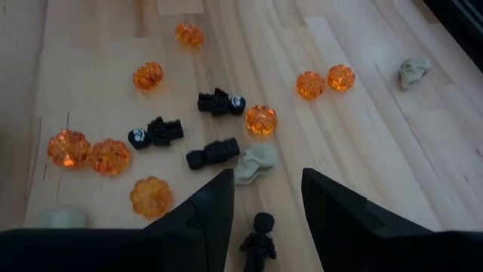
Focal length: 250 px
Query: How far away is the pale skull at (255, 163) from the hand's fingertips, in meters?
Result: Estimated at 0.045m.
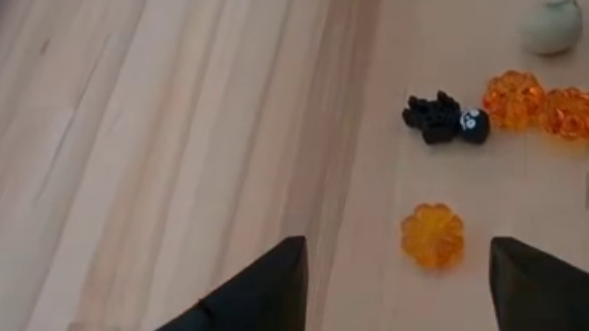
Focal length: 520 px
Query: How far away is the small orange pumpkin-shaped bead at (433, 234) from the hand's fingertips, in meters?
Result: Estimated at 0.077m.
